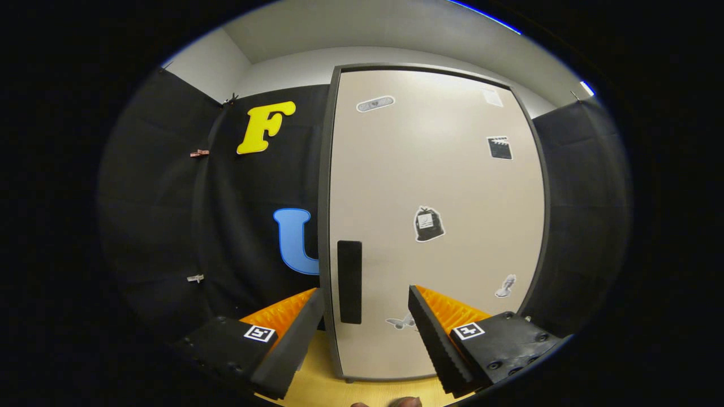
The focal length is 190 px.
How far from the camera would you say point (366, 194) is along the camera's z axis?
23.2 cm

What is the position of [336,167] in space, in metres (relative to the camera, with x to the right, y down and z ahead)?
(-0.040, -0.065, 0.236)

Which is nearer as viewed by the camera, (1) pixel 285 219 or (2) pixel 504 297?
(2) pixel 504 297

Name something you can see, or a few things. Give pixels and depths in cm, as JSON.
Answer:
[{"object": "closed shoe cabinet door", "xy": [435, 226], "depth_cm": 22.5}]

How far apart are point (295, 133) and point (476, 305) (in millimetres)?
888

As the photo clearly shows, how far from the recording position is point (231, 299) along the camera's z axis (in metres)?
0.617

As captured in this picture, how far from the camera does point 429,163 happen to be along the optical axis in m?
0.228

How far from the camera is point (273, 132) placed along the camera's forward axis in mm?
700

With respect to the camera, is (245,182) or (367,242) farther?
(245,182)

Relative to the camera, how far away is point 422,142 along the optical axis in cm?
22.9

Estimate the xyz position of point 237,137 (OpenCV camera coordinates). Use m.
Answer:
(-0.641, -0.418, 0.679)

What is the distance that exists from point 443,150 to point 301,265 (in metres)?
0.655

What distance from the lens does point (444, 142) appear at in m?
0.226

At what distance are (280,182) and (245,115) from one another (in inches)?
20.67

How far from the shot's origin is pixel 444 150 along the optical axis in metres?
0.226

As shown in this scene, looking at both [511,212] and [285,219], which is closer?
[511,212]

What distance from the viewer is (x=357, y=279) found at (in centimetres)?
22.6

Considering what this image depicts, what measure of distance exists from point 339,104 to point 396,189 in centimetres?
17.7
